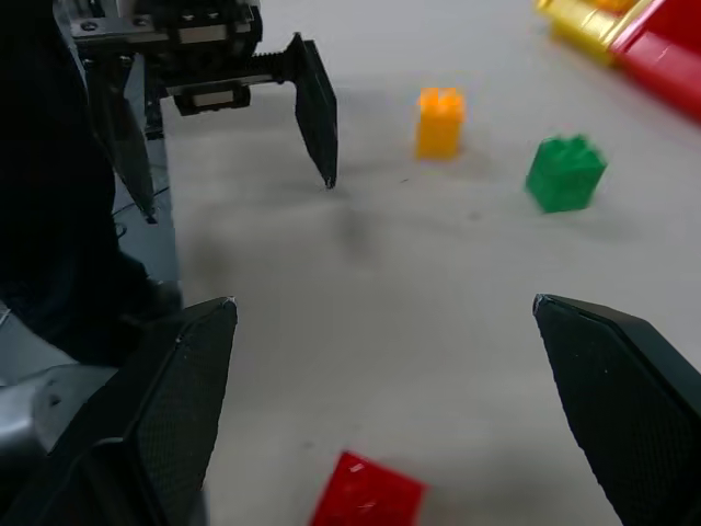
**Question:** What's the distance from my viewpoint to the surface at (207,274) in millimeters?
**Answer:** 242

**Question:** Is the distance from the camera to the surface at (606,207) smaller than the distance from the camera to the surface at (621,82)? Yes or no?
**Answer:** yes

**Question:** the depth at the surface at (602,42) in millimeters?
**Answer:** 401

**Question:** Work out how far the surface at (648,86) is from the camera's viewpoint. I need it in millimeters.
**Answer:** 389

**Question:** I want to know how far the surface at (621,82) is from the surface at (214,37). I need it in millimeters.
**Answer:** 387

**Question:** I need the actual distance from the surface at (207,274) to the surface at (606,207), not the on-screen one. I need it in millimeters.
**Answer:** 255

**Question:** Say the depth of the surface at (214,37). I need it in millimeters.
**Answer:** 203

